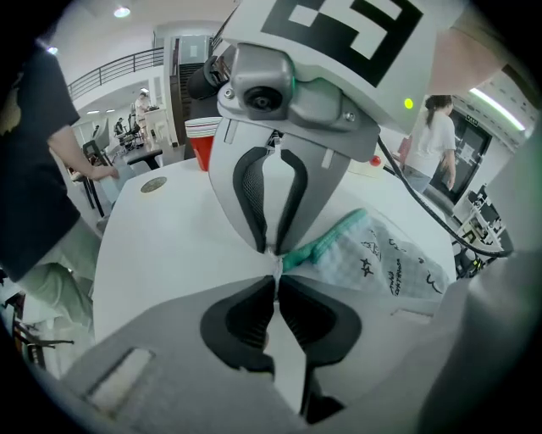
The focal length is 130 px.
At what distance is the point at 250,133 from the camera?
88 mm

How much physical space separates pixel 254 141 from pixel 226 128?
0.026m

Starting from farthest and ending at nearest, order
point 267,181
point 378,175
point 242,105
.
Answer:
point 378,175
point 267,181
point 242,105

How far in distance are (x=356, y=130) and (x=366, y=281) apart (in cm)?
12.3

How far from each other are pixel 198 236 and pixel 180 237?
2.3 centimetres

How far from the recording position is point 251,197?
111 millimetres

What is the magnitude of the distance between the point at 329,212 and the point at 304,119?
0.476 ft

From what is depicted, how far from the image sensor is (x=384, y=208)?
0.685 ft

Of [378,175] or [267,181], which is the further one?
[378,175]

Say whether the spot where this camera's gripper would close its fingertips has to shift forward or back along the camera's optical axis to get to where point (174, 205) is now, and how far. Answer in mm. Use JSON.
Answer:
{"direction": "forward", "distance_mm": 57}

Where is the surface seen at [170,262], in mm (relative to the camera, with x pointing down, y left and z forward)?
(51, 106, 107)

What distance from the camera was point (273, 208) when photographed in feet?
0.594

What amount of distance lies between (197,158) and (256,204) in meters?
0.208

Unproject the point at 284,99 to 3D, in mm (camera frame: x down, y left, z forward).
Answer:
(-67, -7, 60)

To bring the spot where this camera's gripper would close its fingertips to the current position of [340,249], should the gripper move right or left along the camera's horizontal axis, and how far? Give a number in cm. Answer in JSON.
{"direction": "right", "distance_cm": 6.0}

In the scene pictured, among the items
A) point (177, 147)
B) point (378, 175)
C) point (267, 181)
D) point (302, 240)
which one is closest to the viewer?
point (302, 240)

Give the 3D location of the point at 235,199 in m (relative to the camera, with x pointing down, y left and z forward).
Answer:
(-0.012, 0.032, 0.107)

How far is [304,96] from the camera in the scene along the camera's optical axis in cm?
6.1

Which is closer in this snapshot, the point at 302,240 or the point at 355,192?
the point at 302,240

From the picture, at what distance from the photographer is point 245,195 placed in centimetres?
10.7

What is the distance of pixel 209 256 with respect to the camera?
0.392 feet

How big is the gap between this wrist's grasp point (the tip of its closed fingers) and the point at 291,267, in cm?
1.0

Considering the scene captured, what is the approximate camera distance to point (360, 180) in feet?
0.953

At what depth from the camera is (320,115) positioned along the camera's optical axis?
0.217ft

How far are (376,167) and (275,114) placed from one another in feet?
1.218

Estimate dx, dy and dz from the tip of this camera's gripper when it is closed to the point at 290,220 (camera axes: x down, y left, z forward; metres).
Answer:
(-0.047, -0.008, 0.003)

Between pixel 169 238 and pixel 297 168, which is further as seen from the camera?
pixel 169 238
